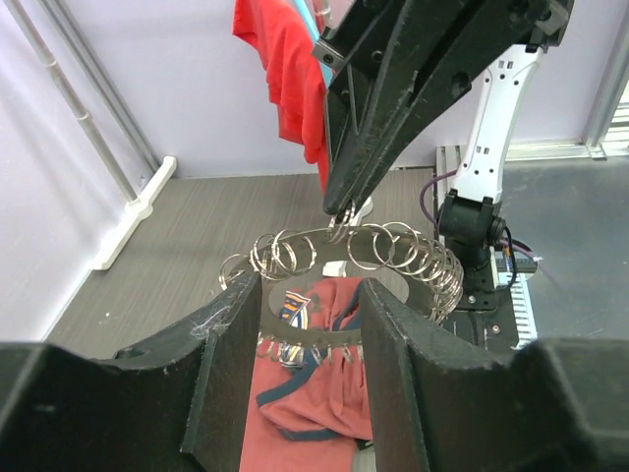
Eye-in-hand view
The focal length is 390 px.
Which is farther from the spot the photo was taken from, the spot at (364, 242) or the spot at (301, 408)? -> the spot at (301, 408)
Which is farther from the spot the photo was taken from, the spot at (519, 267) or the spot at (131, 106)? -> the spot at (131, 106)
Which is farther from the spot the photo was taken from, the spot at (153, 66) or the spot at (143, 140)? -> the spot at (143, 140)
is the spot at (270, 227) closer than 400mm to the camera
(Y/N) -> N
